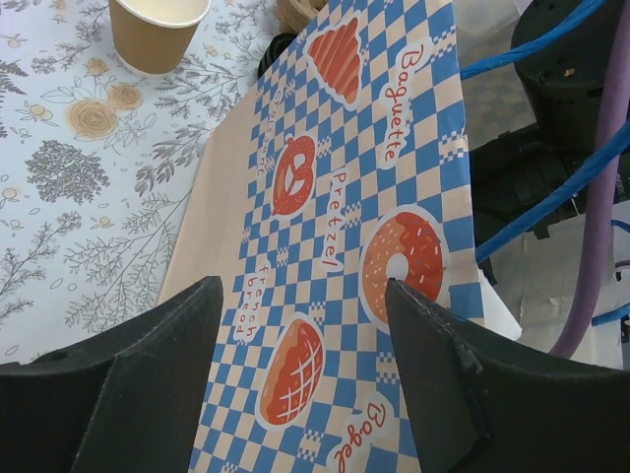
Hey, is the bag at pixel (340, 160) within 4.5 centimeters of your fingertips right now?
A. Yes
B. No
Answer: B. No
Tell me the along-axis distance from the gripper's tips to the tan paper cup.
A. 12.6 centimeters
B. 26.2 centimeters
C. 18.2 centimeters
Answer: B. 26.2 centimeters
left or right for the tan paper cup
A. right
B. left
Answer: B. left
